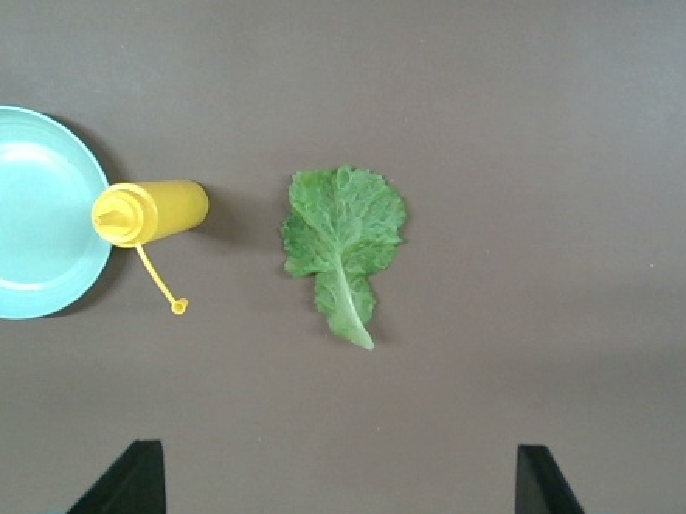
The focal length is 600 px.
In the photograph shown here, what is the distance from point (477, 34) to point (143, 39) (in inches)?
12.17

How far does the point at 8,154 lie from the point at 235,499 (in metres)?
0.406

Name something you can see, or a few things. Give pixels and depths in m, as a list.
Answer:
- lettuce [340, 233]: 0.560 m

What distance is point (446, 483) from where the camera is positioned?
0.615 m

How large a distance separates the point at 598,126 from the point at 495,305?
0.641 ft

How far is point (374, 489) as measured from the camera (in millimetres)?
621

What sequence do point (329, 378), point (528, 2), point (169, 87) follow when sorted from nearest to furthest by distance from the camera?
point (528, 2) → point (169, 87) → point (329, 378)

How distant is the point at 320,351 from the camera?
0.601m

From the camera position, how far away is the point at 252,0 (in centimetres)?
55.0

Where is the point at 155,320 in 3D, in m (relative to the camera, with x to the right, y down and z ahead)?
(-0.184, 0.063, 0.608)

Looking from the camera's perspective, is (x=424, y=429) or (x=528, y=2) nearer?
(x=528, y=2)

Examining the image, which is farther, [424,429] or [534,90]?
[424,429]

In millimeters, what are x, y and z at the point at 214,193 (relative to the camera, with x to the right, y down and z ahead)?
(-122, -61, 583)

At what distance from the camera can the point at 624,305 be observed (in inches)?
22.49

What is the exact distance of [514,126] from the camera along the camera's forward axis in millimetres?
551

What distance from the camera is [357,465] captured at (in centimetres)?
61.8

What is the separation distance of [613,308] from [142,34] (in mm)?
519

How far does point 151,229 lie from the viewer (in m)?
0.450
